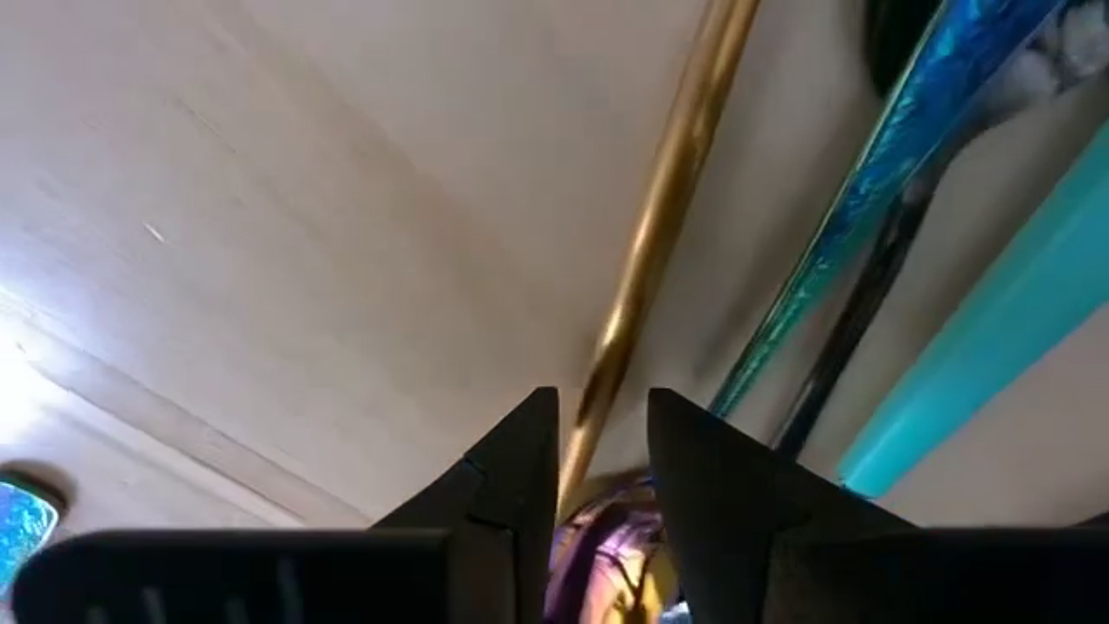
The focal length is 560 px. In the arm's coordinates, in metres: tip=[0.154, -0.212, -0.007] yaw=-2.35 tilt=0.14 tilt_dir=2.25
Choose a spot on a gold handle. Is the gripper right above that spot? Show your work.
Gold handle: pixel (667, 207)
Going straight down, the gripper lands at: (608, 395)
Error right in the image: about 0.009 m
Error up in the image: about 0.040 m
Image right, in the arm's axes = (cos(yaw), sin(yaw)) = (cos(-2.35), sin(-2.35)) = (-0.703, -0.711)
Image up, in the arm's axes = (-sin(yaw), cos(yaw)) = (0.711, -0.703)
Move = error right * image right + error up * image up = 0.009 * (-0.703, -0.711) + 0.040 * (0.711, -0.703) = (0.022, -0.035) m
Goal = tip + move = (0.154, -0.212) + (0.022, -0.035) = (0.176, -0.247) m
Distance to move = sqrt(0.022^2 + (-0.035)^2) = 0.041 m
Lined up (within 0.02 m)? 0.041 >= 0.02, so no
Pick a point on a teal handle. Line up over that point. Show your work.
Teal handle: pixel (1023, 312)
Going straight down, the gripper lands at: (608, 395)
Error right in the image: about 0.076 m
Error up in the image: about 0.020 m
Image right, in the arm's axes = (cos(yaw), sin(yaw)) = (cos(-2.35), sin(-2.35)) = (-0.703, -0.711)
Image up, in the arm's axes = (-sin(yaw), cos(yaw)) = (0.711, -0.703)
Move = error right * image right + error up * image up = 0.076 * (-0.703, -0.711) + 0.020 * (0.711, -0.703) = (-0.039, -0.068) m
Goal = tip + move = (0.154, -0.212) + (-0.039, -0.068) = (0.115, -0.280) m
Distance to move = sqrt((-0.039)^2 + (-0.068)^2) = 0.078 m
Lined up before the move (within 0.02 m)? 0.078 >= 0.02, so no
